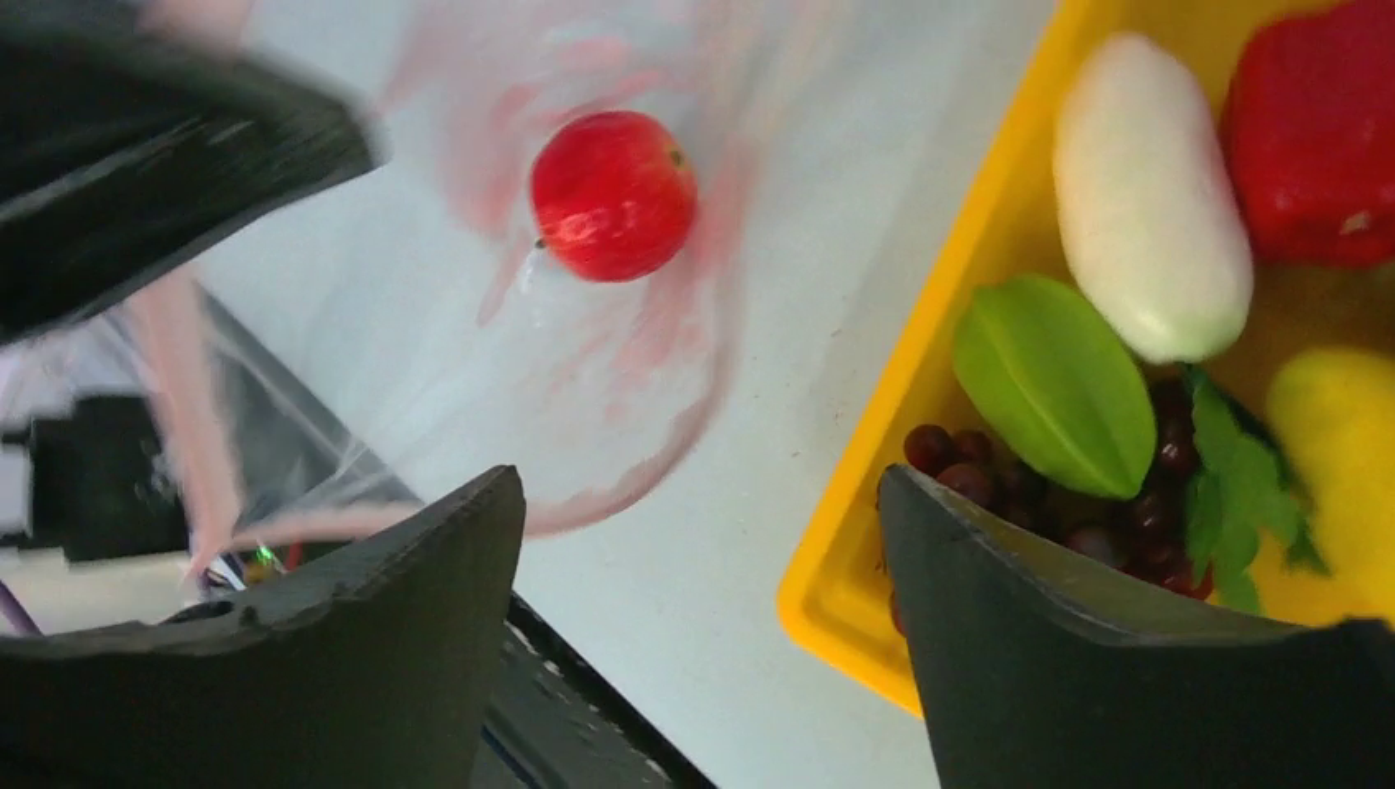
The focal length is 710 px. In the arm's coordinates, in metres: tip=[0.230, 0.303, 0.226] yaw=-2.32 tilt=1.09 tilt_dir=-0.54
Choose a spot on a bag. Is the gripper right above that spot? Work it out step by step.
Bag: pixel (658, 387)
Going straight down, the gripper lands at: (841, 494)
Error right in the image: about -0.108 m
Error up in the image: about 0.060 m
Image right, in the arm's axes = (cos(yaw), sin(yaw)) = (cos(-2.32), sin(-2.32)) = (-0.681, -0.732)
Image up, in the arm's axes = (-sin(yaw), cos(yaw)) = (0.732, -0.681)
Move = error right * image right + error up * image up = -0.108 * (-0.681, -0.732) + 0.060 * (0.732, -0.681) = (0.117, 0.038) m
Target = tip + move = (0.230, 0.303) + (0.117, 0.038) = (0.347, 0.341) m
Length of the move = sqrt(0.117^2 + 0.038^2) = 0.123 m
Lined up (within 0.02 m)? 0.123 >= 0.02, so no
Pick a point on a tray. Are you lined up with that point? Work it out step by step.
Tray: pixel (831, 600)
Going straight down, the gripper lands at: (841, 494)
Error right in the image: about -0.009 m
Error up in the image: about -0.044 m
Image right, in the arm's axes = (cos(yaw), sin(yaw)) = (cos(-2.32), sin(-2.32)) = (-0.681, -0.732)
Image up, in the arm's axes = (-sin(yaw), cos(yaw)) = (0.732, -0.681)
Move = error right * image right + error up * image up = -0.009 * (-0.681, -0.732) + (-0.044) * (0.732, -0.681) = (-0.026, 0.037) m
Target = tip + move = (0.230, 0.303) + (-0.026, 0.037) = (0.204, 0.340) m
Length of the move = sqrt((-0.026)^2 + 0.037^2) = 0.045 m
Lined up (within 0.02 m)? 0.045 >= 0.02, so no
